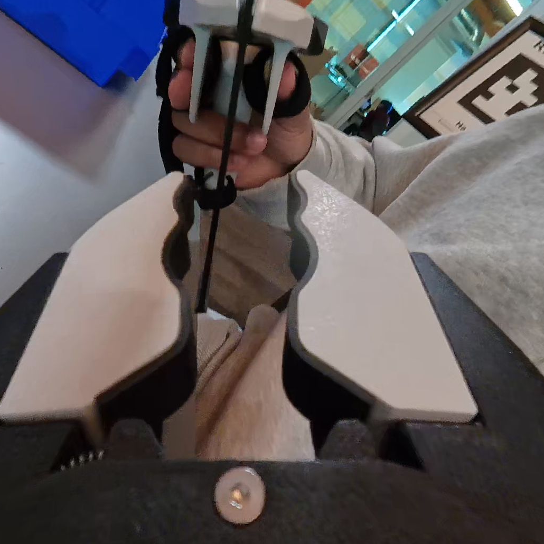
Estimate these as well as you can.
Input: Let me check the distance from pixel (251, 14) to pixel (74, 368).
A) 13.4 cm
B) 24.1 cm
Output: A)
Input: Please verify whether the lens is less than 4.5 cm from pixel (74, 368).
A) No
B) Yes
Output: A)
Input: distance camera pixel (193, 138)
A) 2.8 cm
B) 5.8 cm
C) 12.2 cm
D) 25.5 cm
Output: D)
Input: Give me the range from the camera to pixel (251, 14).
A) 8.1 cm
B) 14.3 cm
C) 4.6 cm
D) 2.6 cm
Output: B)
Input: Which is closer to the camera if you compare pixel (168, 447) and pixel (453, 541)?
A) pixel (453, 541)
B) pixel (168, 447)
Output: A)
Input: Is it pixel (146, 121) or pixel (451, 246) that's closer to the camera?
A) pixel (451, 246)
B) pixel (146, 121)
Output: A)
